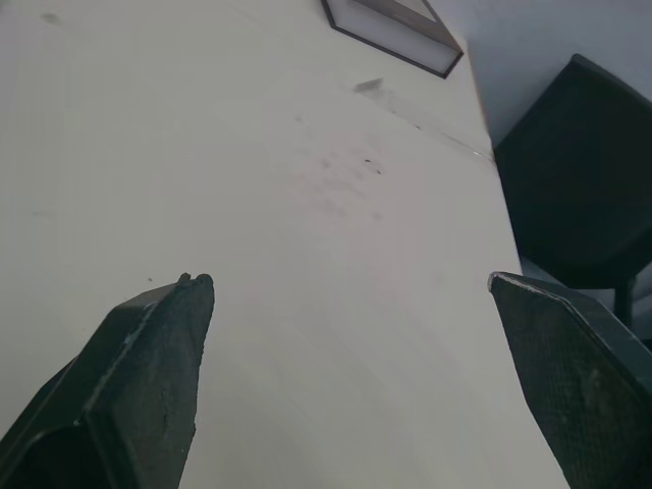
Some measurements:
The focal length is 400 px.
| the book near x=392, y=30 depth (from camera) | 46.5cm |
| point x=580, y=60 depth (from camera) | 73.3cm |
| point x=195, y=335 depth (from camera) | 8.8cm |
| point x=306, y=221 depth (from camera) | 23.6cm |
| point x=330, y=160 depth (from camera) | 29.1cm |
